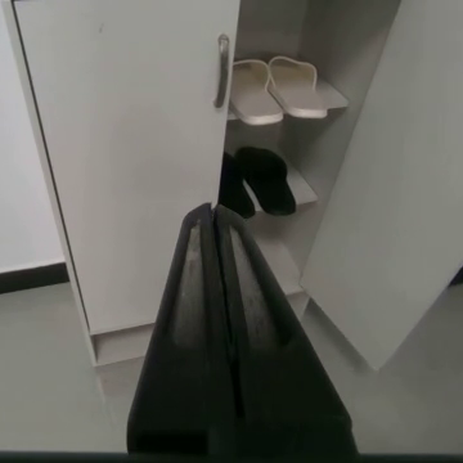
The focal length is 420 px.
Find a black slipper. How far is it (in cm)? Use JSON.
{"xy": [261, 165], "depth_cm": 98.3}
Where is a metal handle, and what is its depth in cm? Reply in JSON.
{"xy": [224, 37], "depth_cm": 54.2}
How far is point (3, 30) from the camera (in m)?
0.741
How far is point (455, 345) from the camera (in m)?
1.147
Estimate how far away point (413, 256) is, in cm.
75.5
